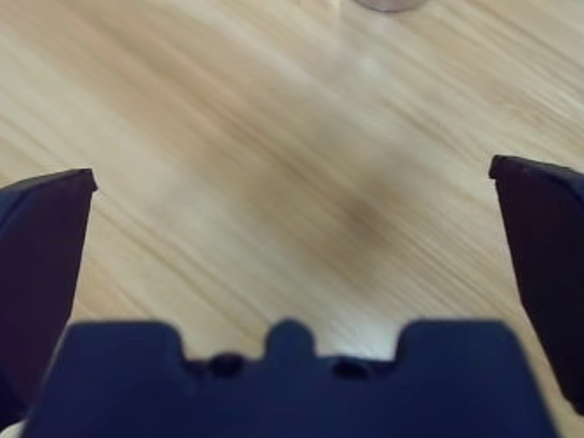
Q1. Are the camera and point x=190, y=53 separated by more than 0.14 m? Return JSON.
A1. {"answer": true}

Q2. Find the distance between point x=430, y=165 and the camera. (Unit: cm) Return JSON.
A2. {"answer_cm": 28.9}

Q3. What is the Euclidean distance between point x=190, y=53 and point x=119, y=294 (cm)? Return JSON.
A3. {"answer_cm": 14.7}

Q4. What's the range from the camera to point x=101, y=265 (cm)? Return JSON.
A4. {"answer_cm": 28.6}

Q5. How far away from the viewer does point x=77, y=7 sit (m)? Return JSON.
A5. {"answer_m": 0.313}

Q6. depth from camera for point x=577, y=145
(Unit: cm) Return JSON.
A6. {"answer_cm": 28.9}

